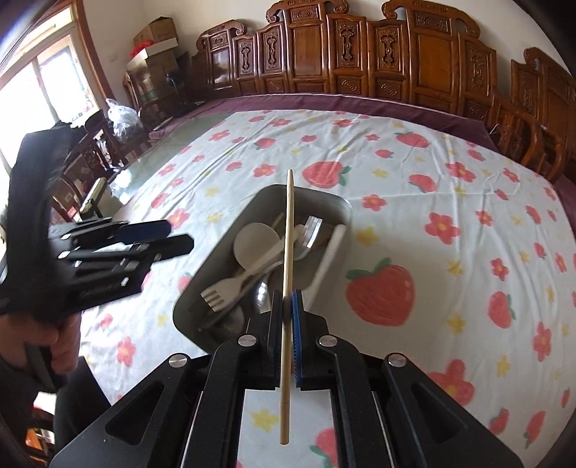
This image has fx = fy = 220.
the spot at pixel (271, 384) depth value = 6.7 centimeters
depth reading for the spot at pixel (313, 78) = 101.5 centimeters
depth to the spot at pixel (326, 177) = 35.7 centimeters
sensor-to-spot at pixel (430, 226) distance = 26.0 centimeters
